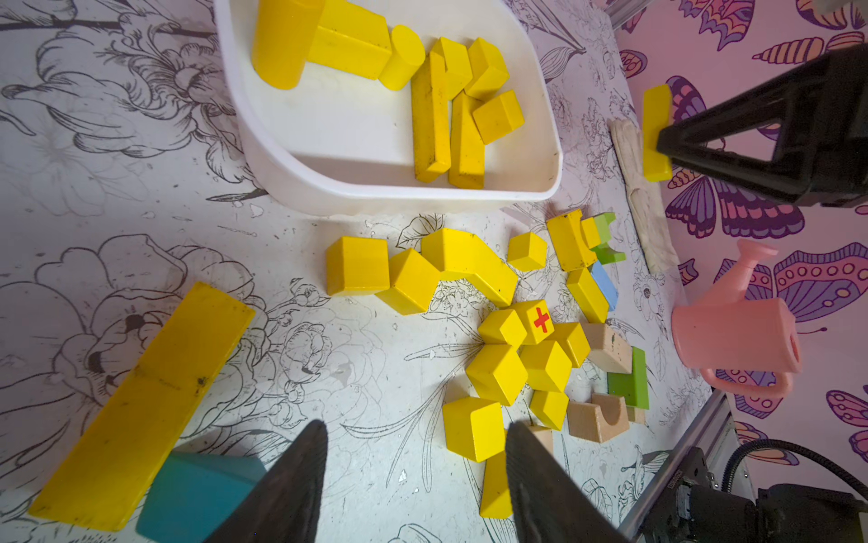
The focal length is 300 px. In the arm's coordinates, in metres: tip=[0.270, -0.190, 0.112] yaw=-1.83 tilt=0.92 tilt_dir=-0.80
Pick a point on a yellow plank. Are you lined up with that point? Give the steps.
Yellow plank: pixel (91, 494)
Going straight down, the gripper lands at: (319, 403)
Offset right in the picture ≈ -0.087 m
Offset up in the picture ≈ -0.023 m
Picture right, in the arm's axes = (cos(yaw), sin(yaw)) = (cos(-1.83), sin(-1.83)) = (-0.256, -0.967)
Picture up, in the arm's axes = (-sin(yaw), cos(yaw)) = (0.967, -0.256)
Move = offset right × picture right + offset up × picture up = -0.087 × (-0.256, -0.967) + (-0.023) × (0.967, -0.256) = (0.000, 0.090) m
New position = tip + move = (0.270, -0.190) + (0.000, 0.090) = (0.270, -0.100) m
Length of the move = √(0.000² + 0.090²) = 0.090 m
Lined up (within 0.02 m)? 0.090 ≥ 0.02, so no
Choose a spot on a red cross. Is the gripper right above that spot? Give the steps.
Red cross: pixel (544, 315)
Going straight down, the gripper lands at: (319, 403)
Offset right in the picture ≈ 0.178 m
Offset up in the picture ≈ 0.057 m
Picture right, in the arm's axes = (cos(yaw), sin(yaw)) = (cos(-1.83), sin(-1.83)) = (-0.256, -0.967)
Picture up, in the arm's axes = (-sin(yaw), cos(yaw)) = (0.967, -0.256)
Move = offset right × picture right + offset up × picture up = 0.178 × (-0.256, -0.967) + 0.057 × (0.967, -0.256) = (0.010, -0.187) m
New position = tip + move = (0.270, -0.190) + (0.010, -0.187) = (0.280, -0.377) m
Length of the move = √(0.010² + (-0.187)²) = 0.187 m
Lined up (within 0.02 m)? 0.187 ≥ 0.02, so no
